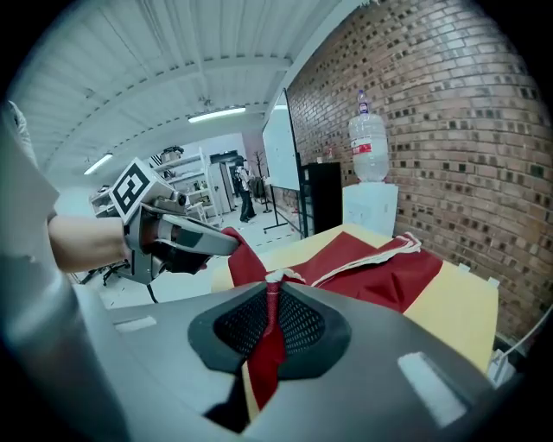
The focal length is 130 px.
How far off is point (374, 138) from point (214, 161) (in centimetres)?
456.8

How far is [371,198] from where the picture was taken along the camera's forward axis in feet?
2.307

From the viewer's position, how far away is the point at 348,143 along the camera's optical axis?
1.110 meters

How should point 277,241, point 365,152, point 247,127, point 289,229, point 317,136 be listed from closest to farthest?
point 365,152
point 317,136
point 277,241
point 289,229
point 247,127

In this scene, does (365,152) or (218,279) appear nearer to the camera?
(218,279)

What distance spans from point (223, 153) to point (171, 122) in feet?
6.341

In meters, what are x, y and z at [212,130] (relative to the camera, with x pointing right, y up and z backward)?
(-1.664, 2.381, -2.939)

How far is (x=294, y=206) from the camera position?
185.6cm

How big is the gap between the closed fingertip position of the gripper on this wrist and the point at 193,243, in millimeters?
101

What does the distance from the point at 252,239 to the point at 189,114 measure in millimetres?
3309

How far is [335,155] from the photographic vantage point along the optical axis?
1330mm

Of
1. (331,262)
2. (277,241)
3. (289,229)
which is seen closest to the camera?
(331,262)

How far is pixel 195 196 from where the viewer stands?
298.5 centimetres

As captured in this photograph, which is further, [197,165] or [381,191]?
[197,165]

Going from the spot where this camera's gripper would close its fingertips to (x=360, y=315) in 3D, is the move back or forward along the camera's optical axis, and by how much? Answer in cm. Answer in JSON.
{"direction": "back", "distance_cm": 5.3}

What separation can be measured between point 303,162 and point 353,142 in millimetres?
1357

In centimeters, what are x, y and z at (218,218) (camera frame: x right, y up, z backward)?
(-148.6, 0.9, -327.2)

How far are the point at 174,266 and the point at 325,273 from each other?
31.8cm

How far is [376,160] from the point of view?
2.202 ft

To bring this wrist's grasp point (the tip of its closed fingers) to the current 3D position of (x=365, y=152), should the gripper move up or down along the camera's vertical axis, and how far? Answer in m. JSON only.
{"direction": "up", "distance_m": 0.474}

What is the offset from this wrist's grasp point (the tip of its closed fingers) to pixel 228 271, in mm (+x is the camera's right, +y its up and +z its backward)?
(-145, -119, -293)

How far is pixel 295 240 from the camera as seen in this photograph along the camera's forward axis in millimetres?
2005

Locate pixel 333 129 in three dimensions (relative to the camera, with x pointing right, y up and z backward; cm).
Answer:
(65.2, 98.8, -121.2)

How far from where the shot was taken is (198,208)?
8.839 feet

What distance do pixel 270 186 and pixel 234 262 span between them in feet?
6.964

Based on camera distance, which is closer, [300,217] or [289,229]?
[300,217]

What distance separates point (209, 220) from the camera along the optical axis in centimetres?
320.0
